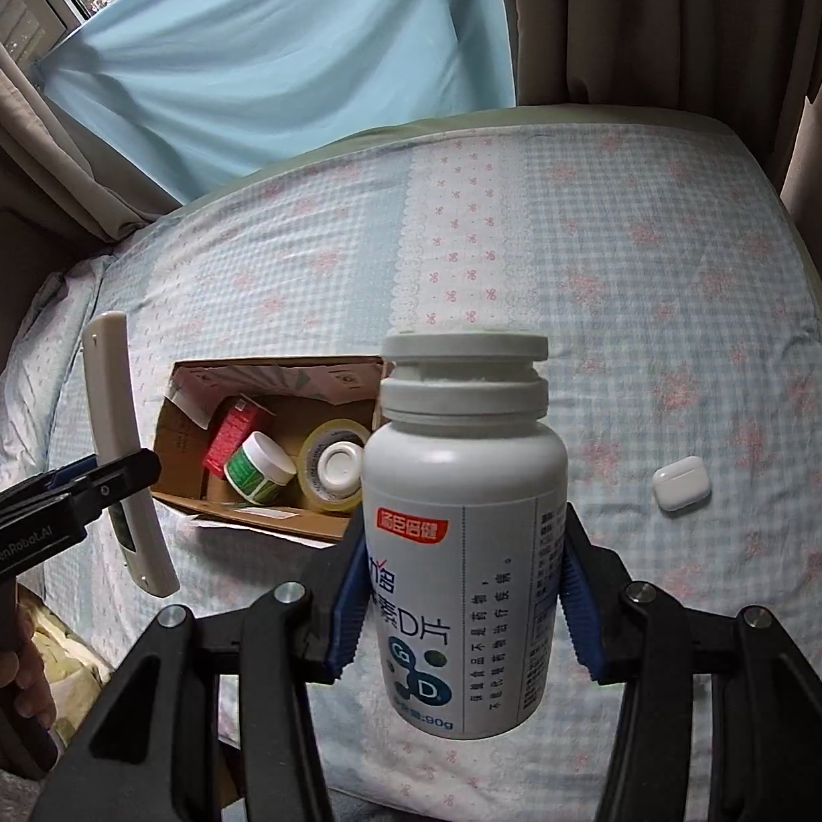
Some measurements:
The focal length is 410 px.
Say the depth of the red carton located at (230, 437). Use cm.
40.4
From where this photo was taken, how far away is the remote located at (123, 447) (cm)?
15.3
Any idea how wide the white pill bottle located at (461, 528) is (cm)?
4.7
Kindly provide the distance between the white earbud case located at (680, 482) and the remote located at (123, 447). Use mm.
434
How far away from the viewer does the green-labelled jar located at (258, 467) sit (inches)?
14.3
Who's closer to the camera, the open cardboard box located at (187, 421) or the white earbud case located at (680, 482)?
white earbud case
